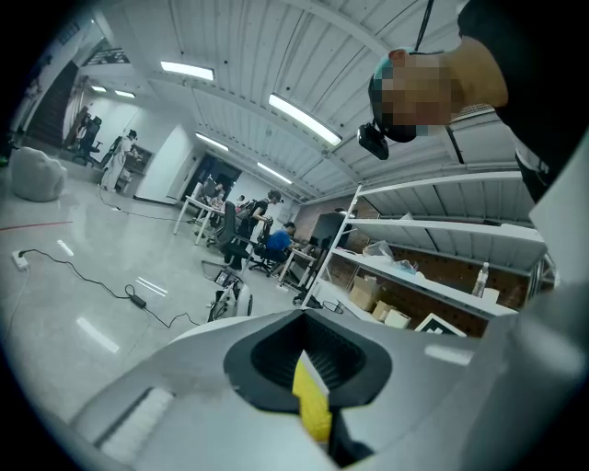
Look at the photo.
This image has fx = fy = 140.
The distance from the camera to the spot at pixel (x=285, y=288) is 2.33m.
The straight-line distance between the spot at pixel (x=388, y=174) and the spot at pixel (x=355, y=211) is 1.30m.
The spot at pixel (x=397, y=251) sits 1.50m from the camera.
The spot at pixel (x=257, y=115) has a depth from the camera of 1.99m.
